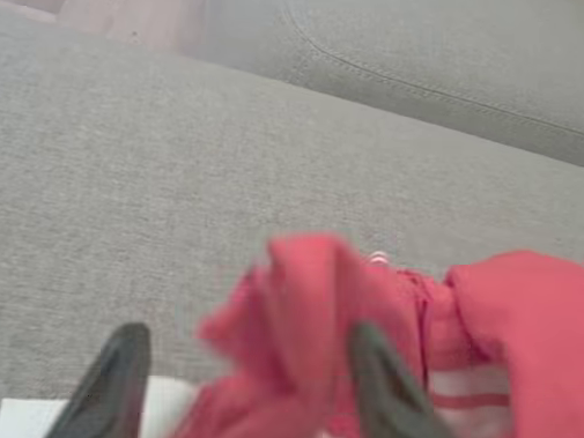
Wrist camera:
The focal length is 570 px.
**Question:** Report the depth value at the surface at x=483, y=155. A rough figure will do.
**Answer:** roughly 36 centimetres

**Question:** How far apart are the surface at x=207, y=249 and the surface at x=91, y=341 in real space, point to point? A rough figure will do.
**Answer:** roughly 6 centimetres

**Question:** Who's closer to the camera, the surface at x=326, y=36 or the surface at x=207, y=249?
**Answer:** the surface at x=207, y=249

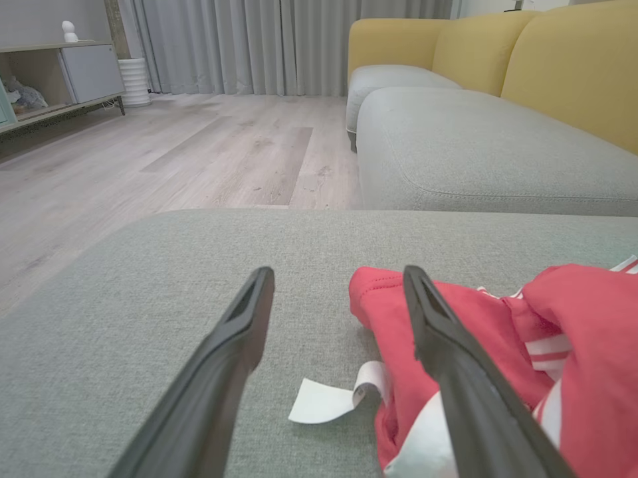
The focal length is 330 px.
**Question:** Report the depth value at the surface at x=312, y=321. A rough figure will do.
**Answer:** roughly 21 centimetres

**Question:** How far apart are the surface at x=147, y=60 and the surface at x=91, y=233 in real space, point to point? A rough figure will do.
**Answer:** roughly 303 centimetres

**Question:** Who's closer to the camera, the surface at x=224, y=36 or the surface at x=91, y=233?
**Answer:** the surface at x=91, y=233

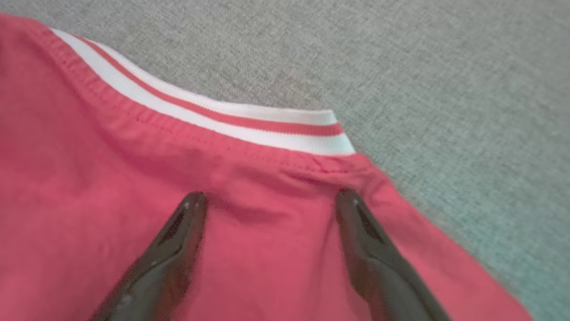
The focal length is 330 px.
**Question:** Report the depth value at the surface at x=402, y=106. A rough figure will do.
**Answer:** roughly 12 centimetres

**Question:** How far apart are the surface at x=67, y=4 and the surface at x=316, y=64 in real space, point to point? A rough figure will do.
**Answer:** roughly 11 centimetres

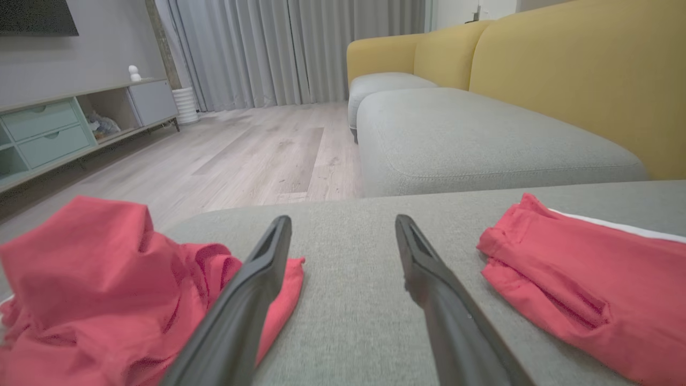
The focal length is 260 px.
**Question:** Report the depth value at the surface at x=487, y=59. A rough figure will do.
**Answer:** roughly 122 centimetres

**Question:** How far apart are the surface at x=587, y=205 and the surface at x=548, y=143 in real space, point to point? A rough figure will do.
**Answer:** roughly 32 centimetres

